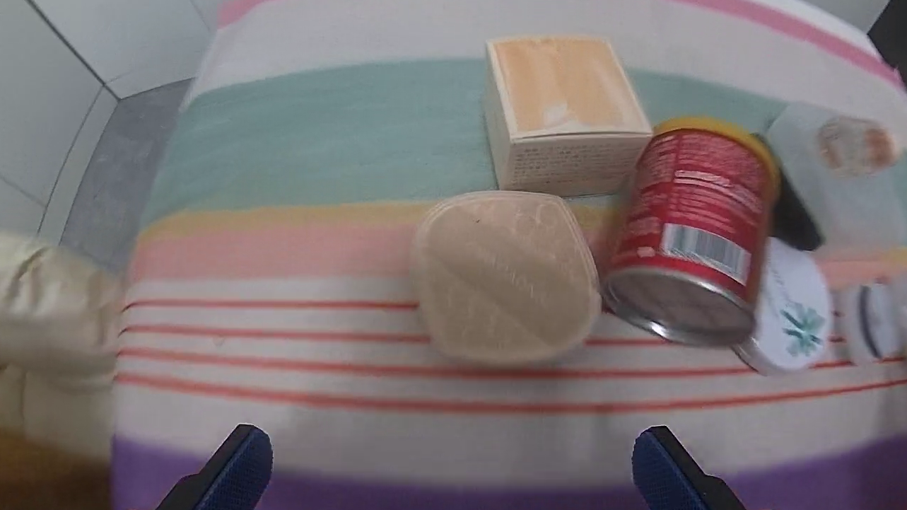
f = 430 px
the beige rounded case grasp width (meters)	0.066
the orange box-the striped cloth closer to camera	orange box
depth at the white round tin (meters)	0.130
